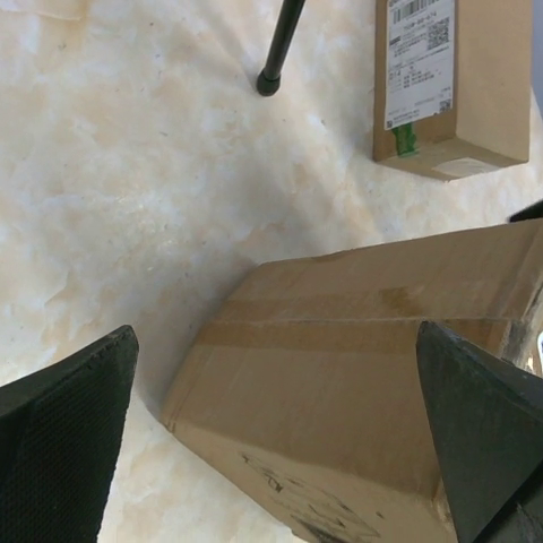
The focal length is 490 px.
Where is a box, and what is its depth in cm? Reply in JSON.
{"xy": [453, 44], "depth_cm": 40.9}
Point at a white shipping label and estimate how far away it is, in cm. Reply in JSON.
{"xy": [420, 53], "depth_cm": 43.7}
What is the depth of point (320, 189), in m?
0.443
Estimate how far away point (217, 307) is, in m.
0.380
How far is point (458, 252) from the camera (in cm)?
23.7
